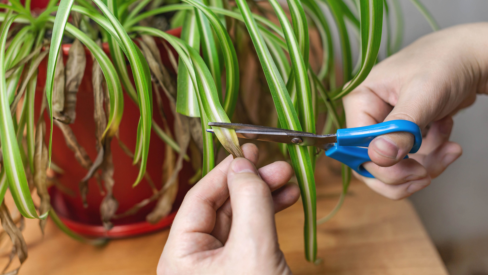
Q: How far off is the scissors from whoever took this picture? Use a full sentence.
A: The depth at the scissors is 25.1 centimeters.
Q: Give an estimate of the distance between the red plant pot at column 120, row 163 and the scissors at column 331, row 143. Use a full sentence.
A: The Euclidean distance from the red plant pot at column 120, row 163 to the scissors at column 331, row 143 measures 17.9 centimeters.
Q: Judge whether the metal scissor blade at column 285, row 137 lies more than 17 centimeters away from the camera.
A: Yes
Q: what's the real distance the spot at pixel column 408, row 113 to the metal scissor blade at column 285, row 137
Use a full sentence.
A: From the spot at pixel column 408, row 113 to the metal scissor blade at column 285, row 137 it is 8.3 centimeters.
